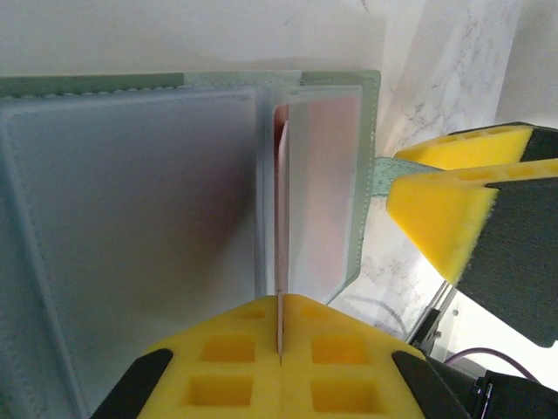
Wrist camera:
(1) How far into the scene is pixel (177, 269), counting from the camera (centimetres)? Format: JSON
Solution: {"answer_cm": 8.9}
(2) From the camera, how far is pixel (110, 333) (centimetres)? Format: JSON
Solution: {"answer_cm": 7.8}
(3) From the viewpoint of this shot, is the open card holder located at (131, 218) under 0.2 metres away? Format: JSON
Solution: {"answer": true}
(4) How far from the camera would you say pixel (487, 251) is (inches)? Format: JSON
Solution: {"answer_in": 4.1}
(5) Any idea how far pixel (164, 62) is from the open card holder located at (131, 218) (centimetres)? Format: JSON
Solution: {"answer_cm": 3.6}
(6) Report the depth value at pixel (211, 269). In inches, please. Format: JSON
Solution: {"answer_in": 3.9}
